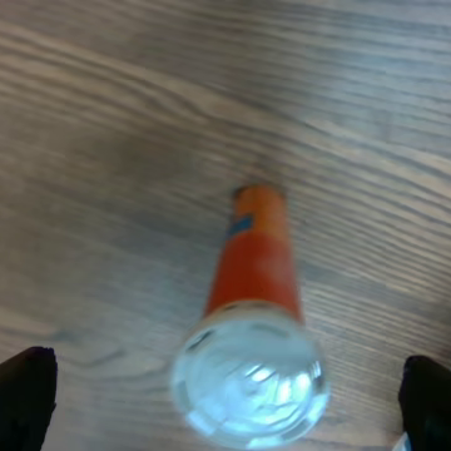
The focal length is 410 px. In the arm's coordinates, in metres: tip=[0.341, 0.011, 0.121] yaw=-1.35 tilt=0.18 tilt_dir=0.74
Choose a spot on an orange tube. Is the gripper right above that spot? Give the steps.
Orange tube: pixel (252, 256)
Going straight down, the gripper lands at: (224, 371)
Offset right in the image ≈ 0.005 m
Offset up in the image ≈ 0.015 m
Image right, in the arm's axes = (cos(yaw), sin(yaw)) = (cos(-1.35), sin(-1.35)) = (0.219, -0.976)
Image up, in the arm's axes = (-sin(yaw), cos(yaw)) = (0.976, 0.219)
Move = offset right × image right + offset up × image up = 0.005 × (0.219, -0.976) + 0.015 × (0.976, 0.219) = (0.016, -0.002) m
Goal = tip + move = (0.341, 0.011) + (0.016, -0.002) = (0.357, 0.009) m
Length of the move = √(0.016² + (-0.002)²) = 0.016 m
Lined up (within 0.02 m)? 0.016 < 0.02, so yes
